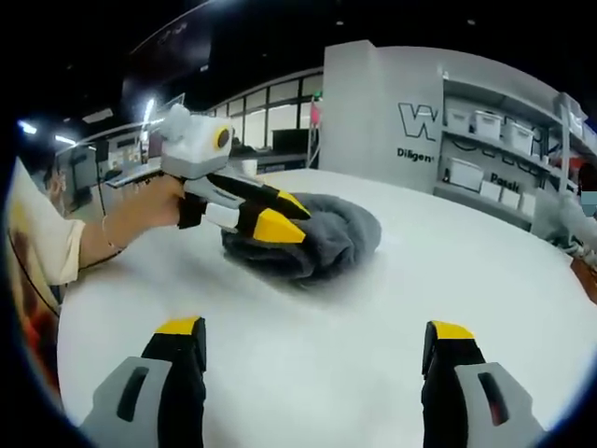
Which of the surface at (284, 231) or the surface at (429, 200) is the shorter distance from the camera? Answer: the surface at (284, 231)
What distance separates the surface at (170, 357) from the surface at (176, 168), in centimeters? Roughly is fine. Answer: 17 cm
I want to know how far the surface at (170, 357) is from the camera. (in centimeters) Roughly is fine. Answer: 6 cm
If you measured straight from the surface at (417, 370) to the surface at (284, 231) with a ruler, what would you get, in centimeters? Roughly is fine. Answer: 18 cm
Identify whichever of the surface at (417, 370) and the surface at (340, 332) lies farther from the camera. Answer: the surface at (340, 332)
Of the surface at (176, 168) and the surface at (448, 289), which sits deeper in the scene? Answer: the surface at (448, 289)
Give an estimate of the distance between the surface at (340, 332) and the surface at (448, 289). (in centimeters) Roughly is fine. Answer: 18 cm
